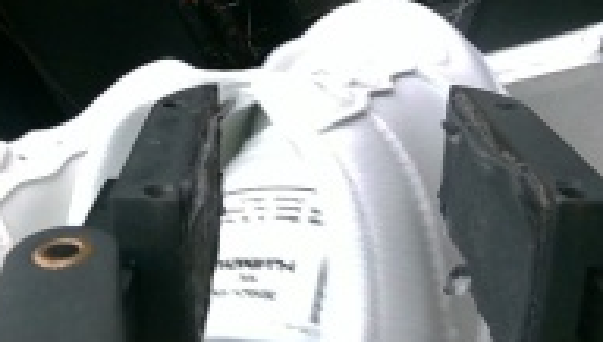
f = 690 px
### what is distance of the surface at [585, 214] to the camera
2.9 inches

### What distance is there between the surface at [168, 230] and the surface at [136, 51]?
69.2 inches

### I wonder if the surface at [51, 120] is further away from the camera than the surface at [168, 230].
Yes

